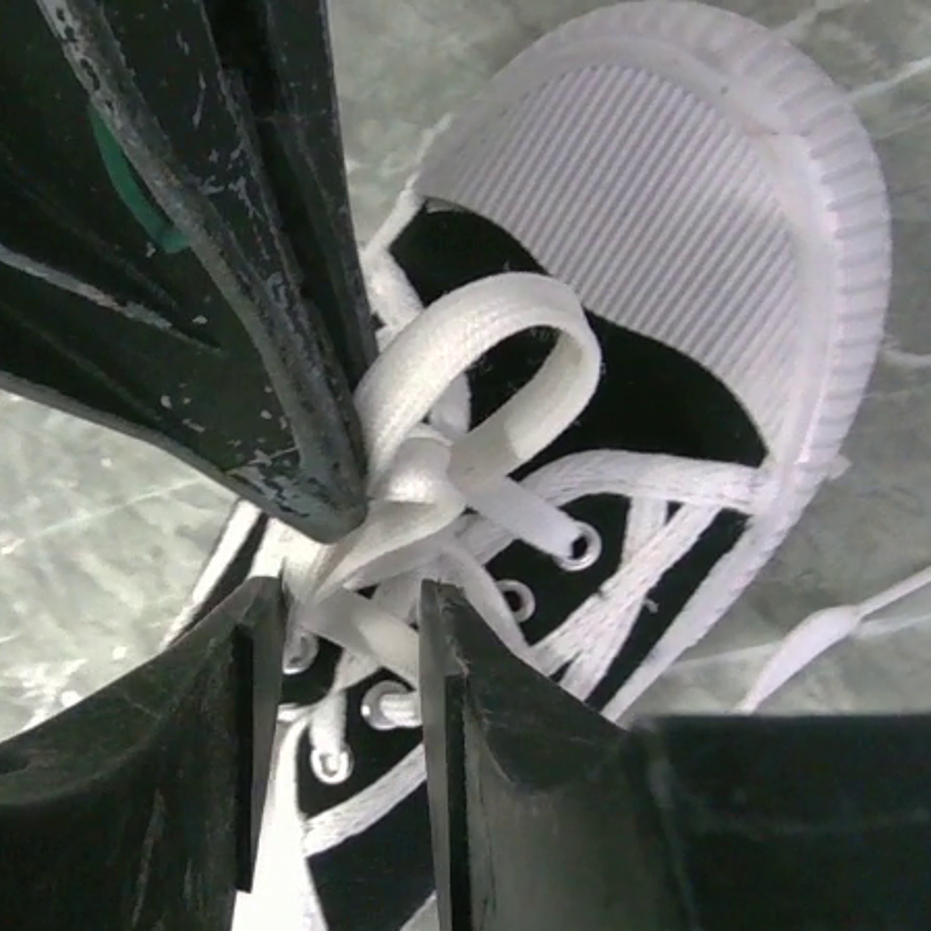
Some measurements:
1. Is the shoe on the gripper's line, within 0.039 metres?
No
